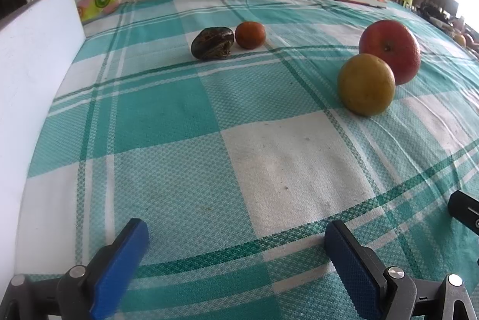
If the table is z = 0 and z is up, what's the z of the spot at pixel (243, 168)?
Relative to the table, the height of the spot at pixel (243, 168) is 0 millimeters.
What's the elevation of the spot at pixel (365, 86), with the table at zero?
Measured up from the table, the spot at pixel (365, 86) is at 26 millimeters.
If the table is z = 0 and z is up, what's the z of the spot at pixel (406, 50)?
Relative to the table, the height of the spot at pixel (406, 50) is 44 millimeters.
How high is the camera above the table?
The lens's height over the table is 112 millimeters.
